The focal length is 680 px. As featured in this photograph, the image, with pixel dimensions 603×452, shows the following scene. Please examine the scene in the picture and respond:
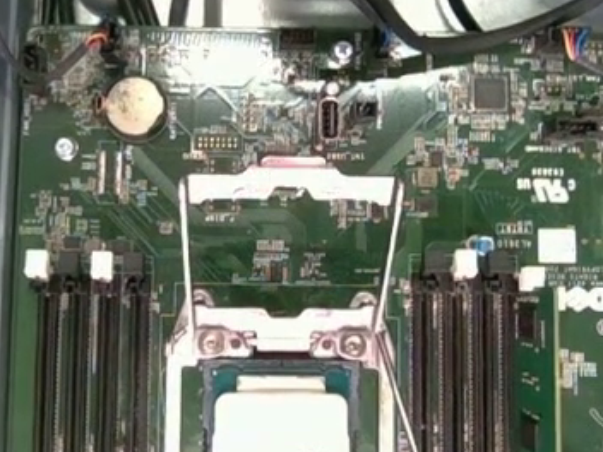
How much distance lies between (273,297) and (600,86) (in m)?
0.14

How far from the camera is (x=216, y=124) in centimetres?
23.3

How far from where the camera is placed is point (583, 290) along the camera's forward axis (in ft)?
0.78

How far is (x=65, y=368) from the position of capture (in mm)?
220

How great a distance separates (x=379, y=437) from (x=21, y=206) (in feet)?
0.47

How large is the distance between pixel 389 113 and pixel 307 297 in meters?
0.07

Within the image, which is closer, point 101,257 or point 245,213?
point 101,257

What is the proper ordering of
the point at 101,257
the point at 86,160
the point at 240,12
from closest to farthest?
the point at 101,257
the point at 86,160
the point at 240,12

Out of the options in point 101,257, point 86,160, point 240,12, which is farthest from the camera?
point 240,12

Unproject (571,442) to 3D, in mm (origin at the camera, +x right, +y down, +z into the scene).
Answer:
(90, 73, 234)

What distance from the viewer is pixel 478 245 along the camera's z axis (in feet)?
0.76

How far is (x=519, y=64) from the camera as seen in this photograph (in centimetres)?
24.3

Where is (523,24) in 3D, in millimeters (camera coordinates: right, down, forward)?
(75, -69, 236)

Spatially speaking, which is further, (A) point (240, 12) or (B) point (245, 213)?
(A) point (240, 12)

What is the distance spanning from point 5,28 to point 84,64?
2.8cm

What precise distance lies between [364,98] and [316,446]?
117 millimetres

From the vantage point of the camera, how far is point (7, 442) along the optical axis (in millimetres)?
217

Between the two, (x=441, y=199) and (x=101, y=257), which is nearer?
(x=101, y=257)

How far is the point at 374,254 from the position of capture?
23.3 cm

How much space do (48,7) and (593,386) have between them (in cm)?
23.4

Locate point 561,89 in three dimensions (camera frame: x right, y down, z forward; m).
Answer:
(0.091, -0.048, 0.244)

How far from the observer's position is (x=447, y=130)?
239mm

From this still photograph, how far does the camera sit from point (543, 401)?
20.8 centimetres
